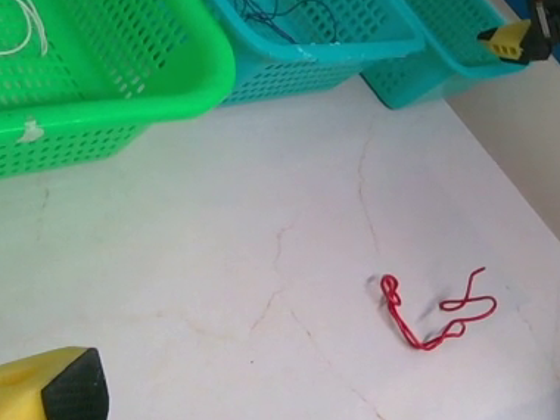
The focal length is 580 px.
**Question:** What lateral offset do the fingertips have to make up to be aligned with the green basket seen at (x=139, y=56) (cm)? Reply in plain English.
**Answer:** The side-to-side move that centers the gripper on the green basket seen at (x=139, y=56) is 13.2cm left.

**Question:** How far ahead of your fingertips is the green basket seen at (x=139, y=56), counting only the way the gripper faces (cm)? Reply in plain English.
**Answer:** The axial distance from the jaws to the green basket seen at (x=139, y=56) is 31.0cm.

